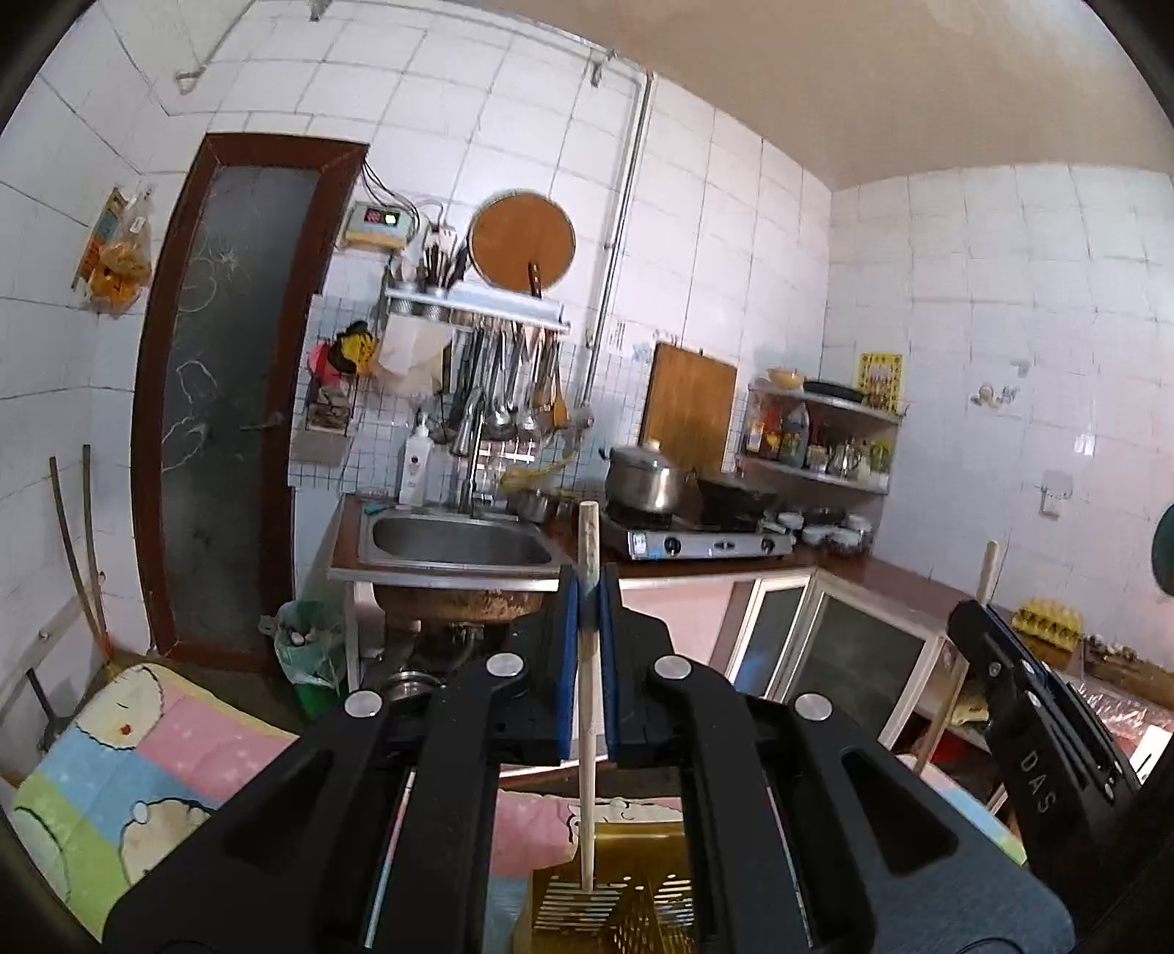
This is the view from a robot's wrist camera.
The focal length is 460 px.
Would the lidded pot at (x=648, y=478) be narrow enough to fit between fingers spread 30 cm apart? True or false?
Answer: True.
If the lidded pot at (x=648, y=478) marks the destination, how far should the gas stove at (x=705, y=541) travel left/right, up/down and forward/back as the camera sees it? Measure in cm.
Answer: Left: 17.1 cm, up: 18.8 cm, forward: 0.9 cm.
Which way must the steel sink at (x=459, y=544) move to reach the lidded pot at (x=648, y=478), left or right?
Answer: Right.
